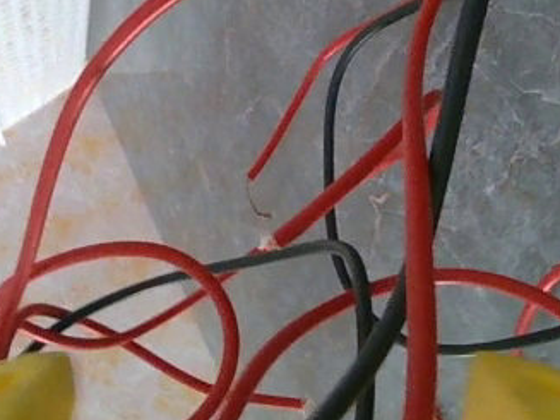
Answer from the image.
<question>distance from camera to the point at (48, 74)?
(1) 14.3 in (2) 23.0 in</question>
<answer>2</answer>
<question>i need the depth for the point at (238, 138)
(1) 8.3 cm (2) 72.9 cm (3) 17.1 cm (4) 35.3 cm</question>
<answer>4</answer>
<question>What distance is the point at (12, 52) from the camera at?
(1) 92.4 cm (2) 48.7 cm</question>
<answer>2</answer>
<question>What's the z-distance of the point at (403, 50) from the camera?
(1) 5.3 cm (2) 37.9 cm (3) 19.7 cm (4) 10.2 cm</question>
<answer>3</answer>
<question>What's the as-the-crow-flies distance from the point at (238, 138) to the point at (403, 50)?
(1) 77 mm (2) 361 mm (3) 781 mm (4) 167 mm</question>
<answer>4</answer>
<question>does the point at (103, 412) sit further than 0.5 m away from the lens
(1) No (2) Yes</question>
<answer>2</answer>
